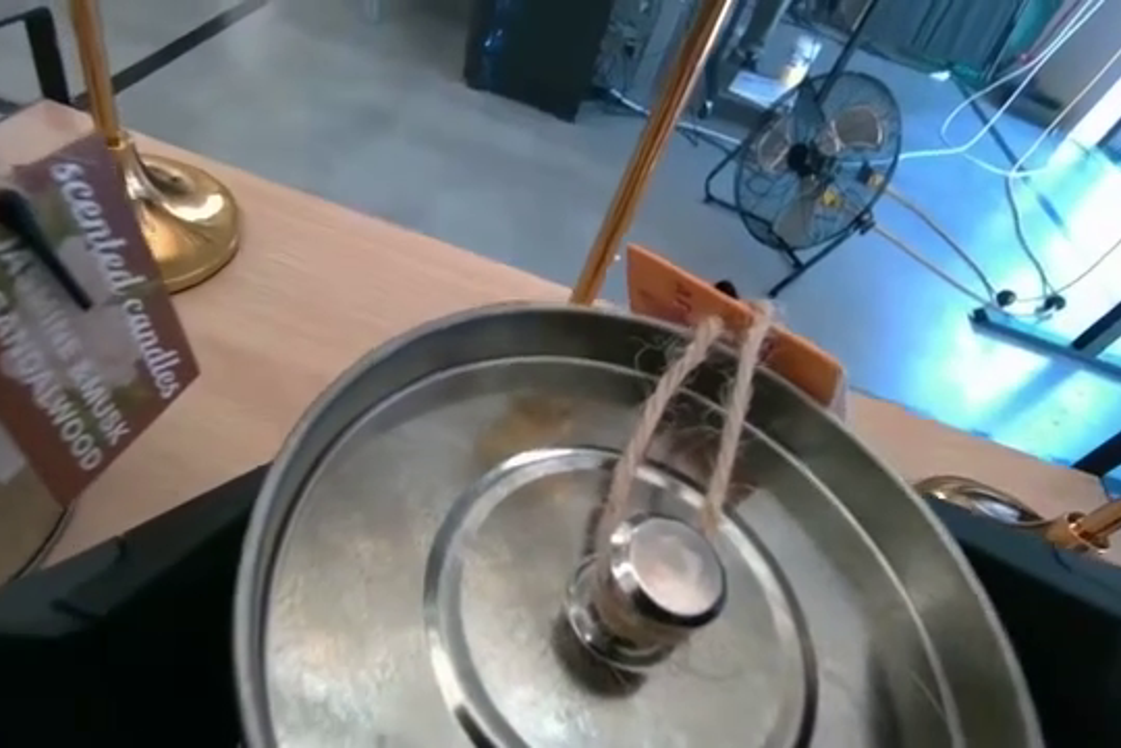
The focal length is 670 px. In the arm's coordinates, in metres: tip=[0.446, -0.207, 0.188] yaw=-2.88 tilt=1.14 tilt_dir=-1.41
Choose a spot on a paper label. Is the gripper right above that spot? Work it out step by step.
Paper label: pixel (50, 331)
Where the gripper would land: (498, 628)
Error right in the image ≈ -0.080 m
Error up in the image ≈ 0.009 m
Image right, in the arm's axes = (cos(yaw), sin(yaw)) = (cos(-2.88), sin(-2.88)) = (-0.966, -0.259)
Image up, in the arm's axes = (-sin(yaw), cos(yaw)) = (0.259, -0.966)
Move = error right · image right + error up · image up = -0.080 · (-0.966, -0.259) + 0.009 · (0.259, -0.966) = (0.080, 0.012) m
New position = tip + move = (0.446, -0.207) + (0.080, 0.012) = (0.526, -0.195) m
Length of the move = √(0.080² + 0.012²) = 0.081 m
Lined up (within 0.02 m)? 0.081 ≥ 0.02, so no
